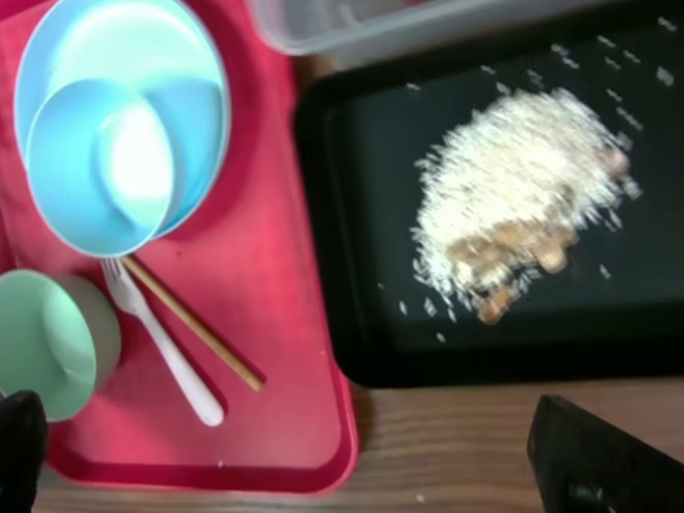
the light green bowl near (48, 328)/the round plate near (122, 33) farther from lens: the light green bowl
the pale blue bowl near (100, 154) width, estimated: 10.5 centimetres
